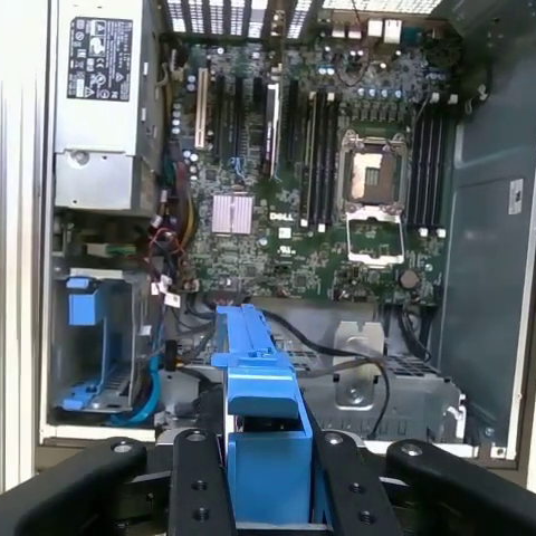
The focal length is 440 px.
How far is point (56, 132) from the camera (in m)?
0.348
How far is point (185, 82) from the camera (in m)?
0.483
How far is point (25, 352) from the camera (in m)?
0.535
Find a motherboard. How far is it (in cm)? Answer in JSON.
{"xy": [318, 134], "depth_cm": 48.7}
